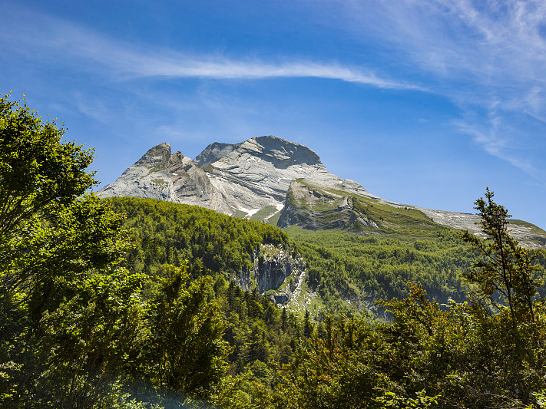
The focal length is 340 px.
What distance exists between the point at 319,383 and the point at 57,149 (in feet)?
74.9

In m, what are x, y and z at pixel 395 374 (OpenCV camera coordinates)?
(7.02, 9.81, 19.77)

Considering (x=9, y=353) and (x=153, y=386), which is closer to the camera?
(x=9, y=353)

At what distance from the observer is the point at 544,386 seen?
11.1 m

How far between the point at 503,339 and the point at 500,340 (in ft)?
0.41

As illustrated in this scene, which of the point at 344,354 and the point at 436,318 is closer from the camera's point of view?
the point at 436,318

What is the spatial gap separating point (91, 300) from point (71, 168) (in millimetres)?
6947

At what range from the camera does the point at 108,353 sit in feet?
51.3

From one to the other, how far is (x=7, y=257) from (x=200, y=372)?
1078 centimetres

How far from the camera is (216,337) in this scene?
696 inches

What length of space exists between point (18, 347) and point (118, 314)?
13.3ft

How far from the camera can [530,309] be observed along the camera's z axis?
12404 mm

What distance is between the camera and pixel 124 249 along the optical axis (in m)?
19.9

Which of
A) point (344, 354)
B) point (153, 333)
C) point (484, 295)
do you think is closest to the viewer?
point (484, 295)

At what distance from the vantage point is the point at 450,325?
17412mm

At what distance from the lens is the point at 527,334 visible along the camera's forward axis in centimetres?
1248

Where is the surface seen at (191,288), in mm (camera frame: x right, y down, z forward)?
(-4208, 4328, 17769)

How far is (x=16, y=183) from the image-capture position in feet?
51.0

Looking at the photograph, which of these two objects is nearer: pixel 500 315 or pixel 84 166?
pixel 500 315

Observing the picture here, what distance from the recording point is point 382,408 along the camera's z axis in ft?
34.6

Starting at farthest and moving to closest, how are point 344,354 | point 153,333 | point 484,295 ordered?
point 344,354 > point 153,333 > point 484,295

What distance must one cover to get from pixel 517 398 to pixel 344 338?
1730 centimetres

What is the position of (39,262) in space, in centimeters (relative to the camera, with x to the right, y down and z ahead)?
(-1164, 291, 1715)
